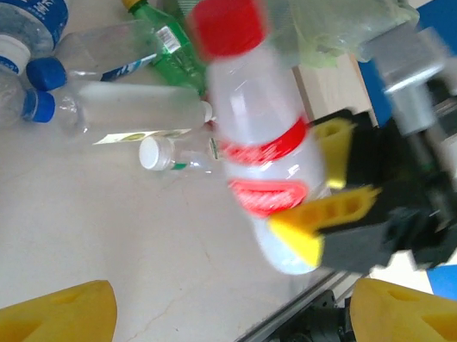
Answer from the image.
<question>If the green bottle @ (166, 46) stays put and the red-capped bottle @ (254, 141) is nudged sideways toward it, is the red-capped bottle @ (254, 141) nudged left or right?
[A] left
[B] right</question>
<answer>[A]</answer>
<question>After rotating the image 360 degrees, is the green bottle @ (166, 46) on the right or left of the red-capped bottle @ (254, 141)?
[A] left
[B] right</question>
<answer>[A]</answer>
<question>Sliding a ruler held flat across the picture from its top edge downward, which of the red-capped bottle @ (254, 141) or the green bottle @ (166, 46) does the ruler reach first?
[A] the green bottle
[B] the red-capped bottle</question>
<answer>[A]</answer>
